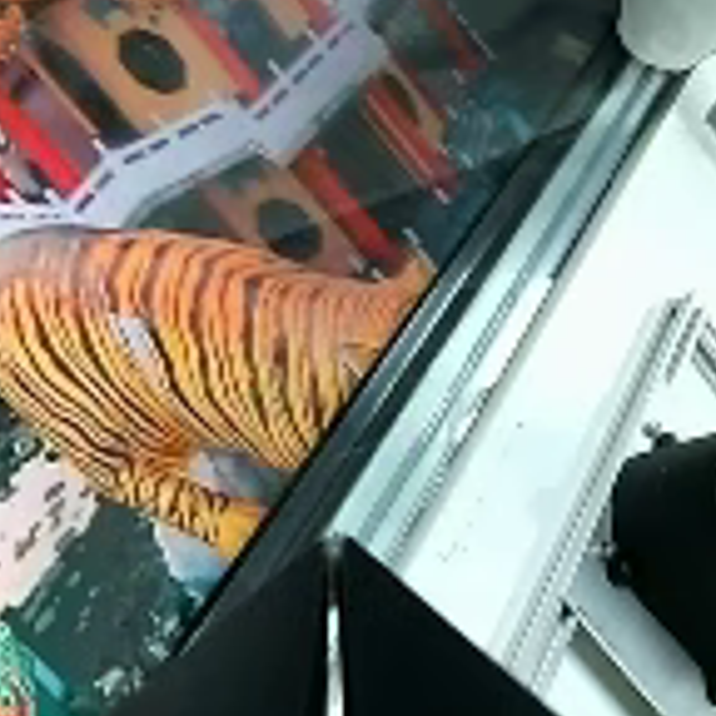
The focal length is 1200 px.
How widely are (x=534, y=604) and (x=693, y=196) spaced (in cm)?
34.6

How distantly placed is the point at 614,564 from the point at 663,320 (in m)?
0.17

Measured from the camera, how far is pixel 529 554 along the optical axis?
602mm

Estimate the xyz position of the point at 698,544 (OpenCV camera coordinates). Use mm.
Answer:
(168, 92, 595)

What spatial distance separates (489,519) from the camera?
1.930 feet

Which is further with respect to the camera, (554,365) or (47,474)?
(554,365)

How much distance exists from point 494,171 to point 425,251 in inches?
3.62

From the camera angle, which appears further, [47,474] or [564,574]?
[564,574]

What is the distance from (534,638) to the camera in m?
0.58

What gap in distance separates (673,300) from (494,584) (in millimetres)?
249

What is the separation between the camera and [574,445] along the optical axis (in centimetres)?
65.1

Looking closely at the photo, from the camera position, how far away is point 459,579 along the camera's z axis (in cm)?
56.1

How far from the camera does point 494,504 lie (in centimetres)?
59.4

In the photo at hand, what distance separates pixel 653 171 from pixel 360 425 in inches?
13.32

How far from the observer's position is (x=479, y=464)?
59.5 centimetres

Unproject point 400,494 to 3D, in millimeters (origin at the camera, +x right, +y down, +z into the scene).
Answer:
(19, 63, 551)

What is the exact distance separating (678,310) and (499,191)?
13.3 cm

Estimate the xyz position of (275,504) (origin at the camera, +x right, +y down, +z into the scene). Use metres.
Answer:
(-0.035, 0.063, 0.506)

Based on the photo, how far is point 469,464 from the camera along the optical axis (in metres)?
0.59

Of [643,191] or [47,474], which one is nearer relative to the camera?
[47,474]

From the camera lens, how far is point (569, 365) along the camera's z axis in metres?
0.67
